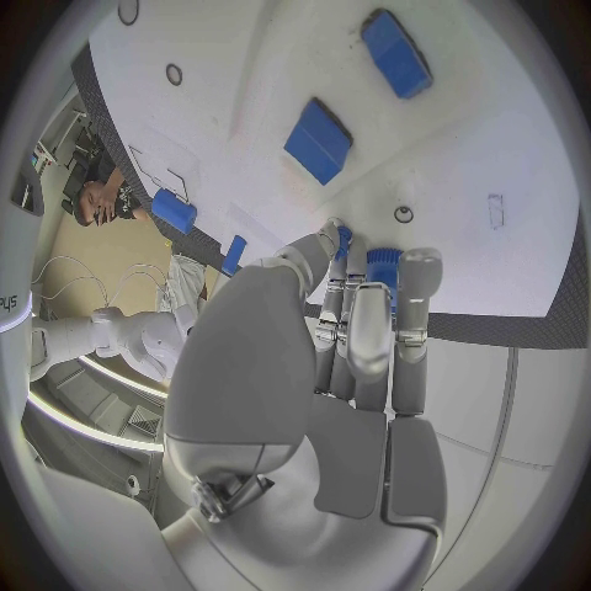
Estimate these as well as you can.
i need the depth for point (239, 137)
Roughly 7.8 cm
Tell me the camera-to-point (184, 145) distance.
Roughly 9.5 cm
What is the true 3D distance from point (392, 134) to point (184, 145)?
Roughly 14.5 cm
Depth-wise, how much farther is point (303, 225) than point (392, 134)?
Roughly 8.4 cm
